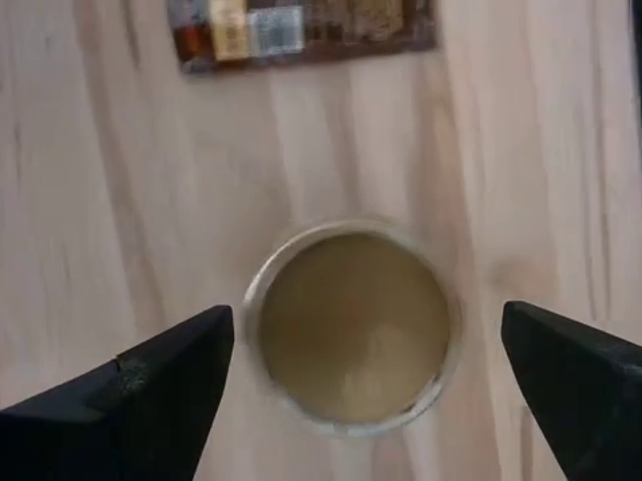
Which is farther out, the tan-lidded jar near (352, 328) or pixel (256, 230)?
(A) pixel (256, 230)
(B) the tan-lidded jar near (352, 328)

A

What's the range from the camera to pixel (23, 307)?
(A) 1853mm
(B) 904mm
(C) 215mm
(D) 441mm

C

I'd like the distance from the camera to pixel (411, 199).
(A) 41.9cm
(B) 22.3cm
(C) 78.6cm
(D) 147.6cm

B

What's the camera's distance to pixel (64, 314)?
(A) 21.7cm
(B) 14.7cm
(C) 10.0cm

A

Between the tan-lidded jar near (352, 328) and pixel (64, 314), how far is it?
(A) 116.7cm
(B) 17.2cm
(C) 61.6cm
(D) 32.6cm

B

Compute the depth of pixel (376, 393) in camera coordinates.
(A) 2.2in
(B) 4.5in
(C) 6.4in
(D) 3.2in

B

